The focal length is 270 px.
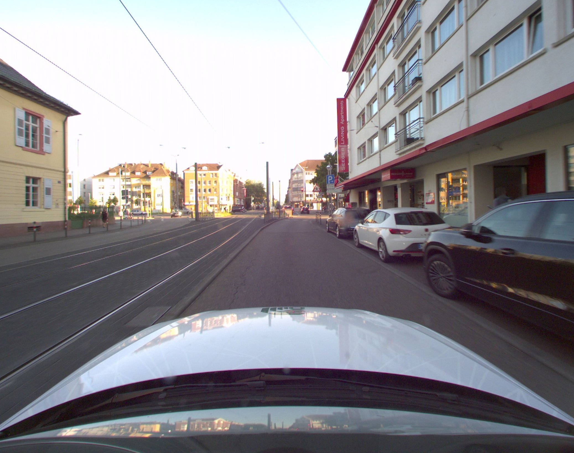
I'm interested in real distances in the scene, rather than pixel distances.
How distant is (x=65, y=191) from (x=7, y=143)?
16.3ft

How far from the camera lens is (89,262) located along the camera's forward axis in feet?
24.9

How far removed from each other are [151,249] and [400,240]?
7.99 metres

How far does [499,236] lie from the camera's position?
3.36 metres

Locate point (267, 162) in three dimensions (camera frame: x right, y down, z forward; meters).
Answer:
(-2.19, -7.26, 29.84)

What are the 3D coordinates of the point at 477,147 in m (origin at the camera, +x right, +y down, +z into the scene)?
(6.50, -2.70, 9.17)

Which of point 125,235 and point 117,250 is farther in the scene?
point 125,235

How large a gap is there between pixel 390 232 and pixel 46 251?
12.7 metres

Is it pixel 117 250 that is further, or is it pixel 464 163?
pixel 464 163

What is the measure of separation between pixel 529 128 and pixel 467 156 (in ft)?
9.80

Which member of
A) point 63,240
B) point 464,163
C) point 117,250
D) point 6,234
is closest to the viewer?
point 117,250

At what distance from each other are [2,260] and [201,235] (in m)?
7.41

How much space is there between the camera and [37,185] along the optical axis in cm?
1727

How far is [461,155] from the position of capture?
10.2 m

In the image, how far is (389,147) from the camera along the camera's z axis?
1714 cm

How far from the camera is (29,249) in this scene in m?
11.0

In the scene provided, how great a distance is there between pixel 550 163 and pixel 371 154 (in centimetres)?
1496

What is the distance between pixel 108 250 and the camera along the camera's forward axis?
9.70 meters

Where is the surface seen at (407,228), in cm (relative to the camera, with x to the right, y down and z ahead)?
(299, 3, 676)

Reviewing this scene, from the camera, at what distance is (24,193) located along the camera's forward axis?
53.0 ft

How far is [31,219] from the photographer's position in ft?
54.9

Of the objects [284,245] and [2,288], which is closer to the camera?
[2,288]

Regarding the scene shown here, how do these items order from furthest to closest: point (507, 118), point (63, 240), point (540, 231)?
1. point (63, 240)
2. point (507, 118)
3. point (540, 231)
